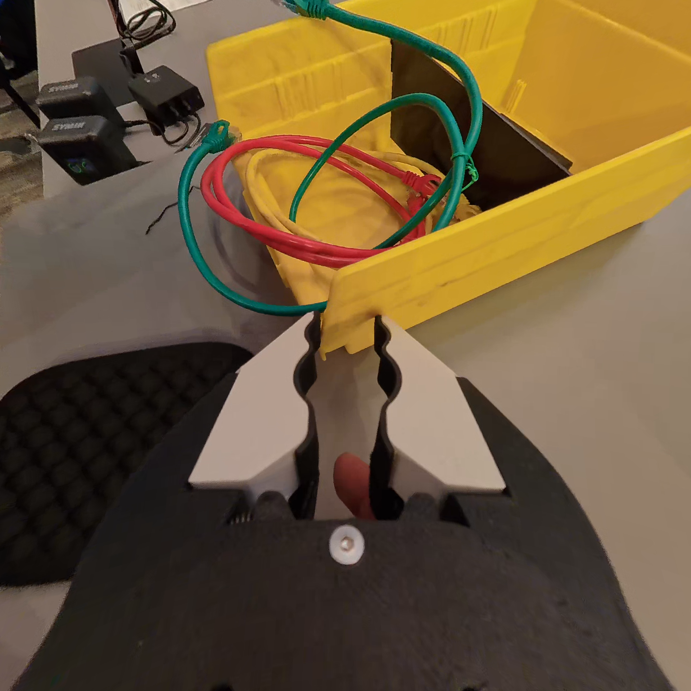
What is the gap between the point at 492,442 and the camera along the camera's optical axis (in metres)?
0.073

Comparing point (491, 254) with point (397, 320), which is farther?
point (397, 320)

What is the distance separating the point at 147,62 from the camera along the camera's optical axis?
0.524 meters

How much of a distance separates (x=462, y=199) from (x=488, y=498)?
232mm

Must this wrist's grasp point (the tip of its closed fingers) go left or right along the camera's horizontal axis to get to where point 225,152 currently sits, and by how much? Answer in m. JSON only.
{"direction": "left", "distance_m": 0.076}

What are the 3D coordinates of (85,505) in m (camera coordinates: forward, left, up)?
(0.158, 0.142, -0.087)

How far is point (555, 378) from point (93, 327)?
0.338 m

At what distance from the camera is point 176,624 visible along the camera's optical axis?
0.134 feet

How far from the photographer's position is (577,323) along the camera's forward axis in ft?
0.658

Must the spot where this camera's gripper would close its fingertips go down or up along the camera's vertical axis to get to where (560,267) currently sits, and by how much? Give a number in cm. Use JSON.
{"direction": "up", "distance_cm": 4.5}

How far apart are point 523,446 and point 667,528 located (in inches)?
6.37

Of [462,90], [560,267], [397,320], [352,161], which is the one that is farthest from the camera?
[352,161]

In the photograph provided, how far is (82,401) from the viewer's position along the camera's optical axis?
184 millimetres

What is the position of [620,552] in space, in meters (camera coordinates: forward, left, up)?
(0.148, -0.140, -0.105)

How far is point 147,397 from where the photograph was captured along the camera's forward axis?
182 millimetres

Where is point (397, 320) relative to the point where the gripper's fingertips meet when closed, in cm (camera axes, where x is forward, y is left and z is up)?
(1.5, -2.9, 0.0)

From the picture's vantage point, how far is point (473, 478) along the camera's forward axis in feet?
0.212

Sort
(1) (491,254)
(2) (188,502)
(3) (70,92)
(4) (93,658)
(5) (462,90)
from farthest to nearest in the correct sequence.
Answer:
(3) (70,92), (5) (462,90), (1) (491,254), (2) (188,502), (4) (93,658)

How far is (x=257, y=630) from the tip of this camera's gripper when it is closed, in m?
0.125

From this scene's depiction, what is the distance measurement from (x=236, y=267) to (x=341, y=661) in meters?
0.249

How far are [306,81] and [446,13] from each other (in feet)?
0.387

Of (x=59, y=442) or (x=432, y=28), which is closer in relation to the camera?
(x=59, y=442)

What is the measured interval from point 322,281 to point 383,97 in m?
0.193

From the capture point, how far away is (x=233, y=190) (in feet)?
0.915

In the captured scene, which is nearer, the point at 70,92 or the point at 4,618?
the point at 4,618

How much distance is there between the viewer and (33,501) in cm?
16.1

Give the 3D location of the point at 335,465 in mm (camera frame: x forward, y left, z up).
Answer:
(169, 6, -70)
